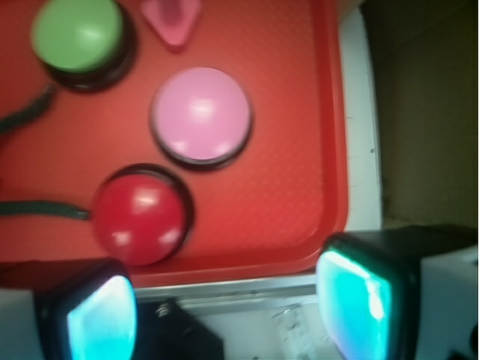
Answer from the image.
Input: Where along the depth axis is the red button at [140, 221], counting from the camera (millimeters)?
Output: about 183 mm
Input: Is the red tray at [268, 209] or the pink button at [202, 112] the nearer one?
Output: the pink button
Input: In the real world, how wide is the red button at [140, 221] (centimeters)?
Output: about 7.1 cm
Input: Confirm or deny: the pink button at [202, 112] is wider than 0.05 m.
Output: yes
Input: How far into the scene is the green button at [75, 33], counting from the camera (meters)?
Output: about 0.176 m
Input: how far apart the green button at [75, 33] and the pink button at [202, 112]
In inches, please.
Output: about 4.5 in
